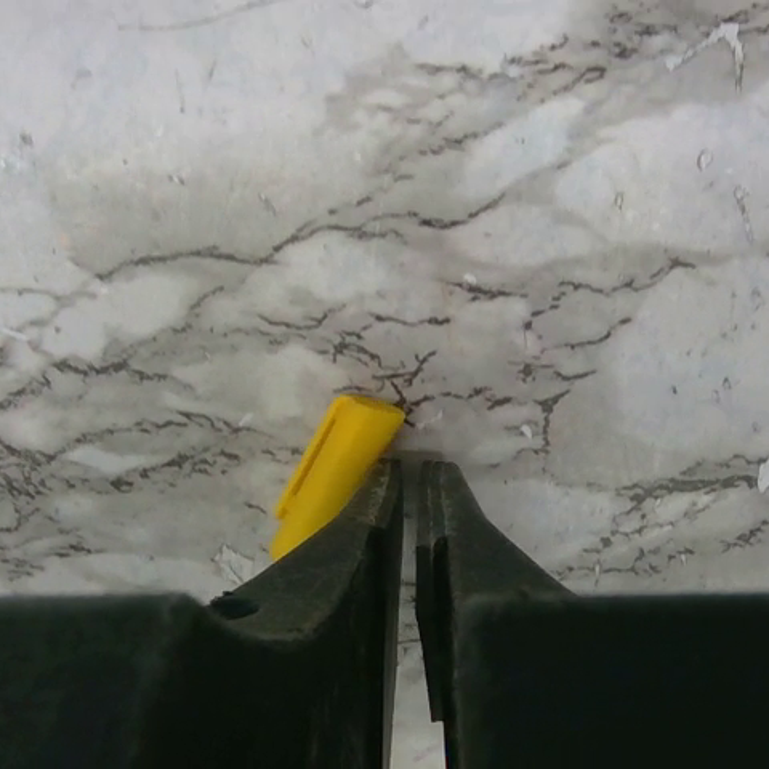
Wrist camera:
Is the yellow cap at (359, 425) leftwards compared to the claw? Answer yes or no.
yes
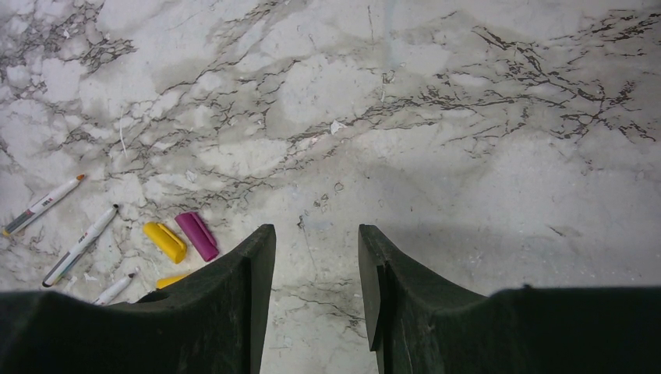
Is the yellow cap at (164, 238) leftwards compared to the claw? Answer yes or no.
yes
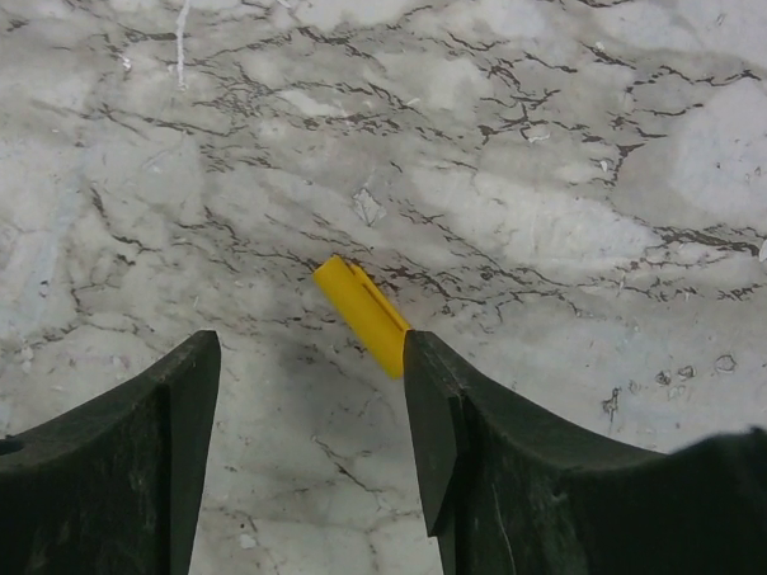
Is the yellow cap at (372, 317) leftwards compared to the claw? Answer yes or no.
no
